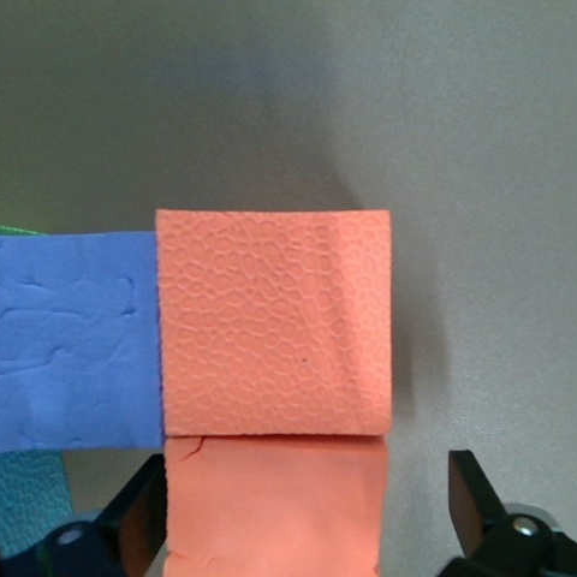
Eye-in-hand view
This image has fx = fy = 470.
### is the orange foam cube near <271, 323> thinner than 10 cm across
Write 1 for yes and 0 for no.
1

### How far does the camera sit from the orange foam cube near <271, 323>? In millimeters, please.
Somewhere near 119 mm.

